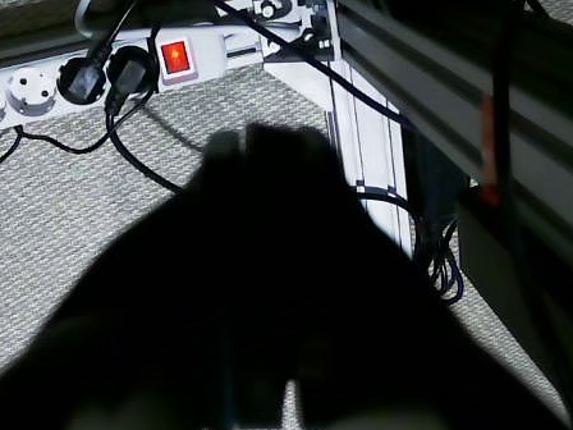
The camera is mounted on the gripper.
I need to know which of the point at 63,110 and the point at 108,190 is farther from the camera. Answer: point at 108,190
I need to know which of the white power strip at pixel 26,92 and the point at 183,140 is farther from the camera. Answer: point at 183,140
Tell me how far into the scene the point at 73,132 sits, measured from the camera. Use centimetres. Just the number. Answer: 69.6
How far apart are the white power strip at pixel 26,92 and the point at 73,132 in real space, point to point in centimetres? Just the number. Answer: 8.0
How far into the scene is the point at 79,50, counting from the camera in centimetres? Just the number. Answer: 62.3
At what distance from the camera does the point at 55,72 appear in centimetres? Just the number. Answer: 62.1
